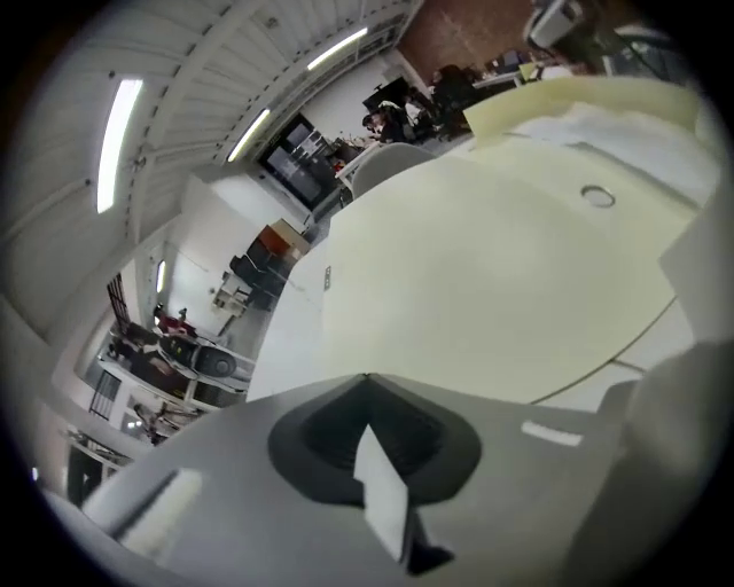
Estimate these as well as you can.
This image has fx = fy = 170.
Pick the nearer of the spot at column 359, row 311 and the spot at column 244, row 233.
The spot at column 359, row 311.
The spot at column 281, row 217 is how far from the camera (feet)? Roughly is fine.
12 ft.
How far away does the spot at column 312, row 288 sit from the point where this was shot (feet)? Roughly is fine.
1 ft.
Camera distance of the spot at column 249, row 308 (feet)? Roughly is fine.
12 ft.
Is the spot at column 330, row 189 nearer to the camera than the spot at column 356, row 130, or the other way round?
The spot at column 356, row 130.
